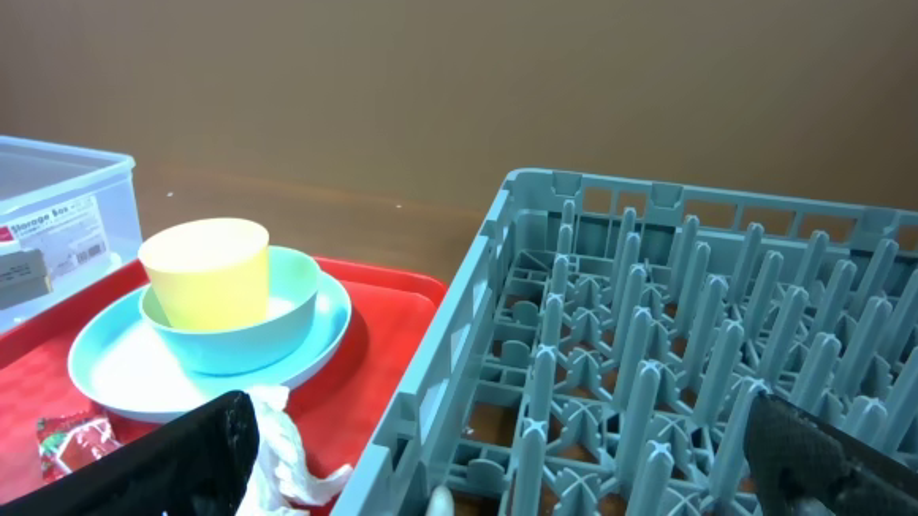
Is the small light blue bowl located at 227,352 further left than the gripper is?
yep
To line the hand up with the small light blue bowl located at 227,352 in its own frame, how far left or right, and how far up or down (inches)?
7 in left; 5 in down.
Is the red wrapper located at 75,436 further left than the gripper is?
yep
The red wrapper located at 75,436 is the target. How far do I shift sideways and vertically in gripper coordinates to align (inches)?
10 in left; 6 in down.
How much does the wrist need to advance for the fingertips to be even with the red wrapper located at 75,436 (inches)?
Roughly 6 in.
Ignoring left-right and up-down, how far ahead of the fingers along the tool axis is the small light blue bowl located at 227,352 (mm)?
Approx. 190 mm.
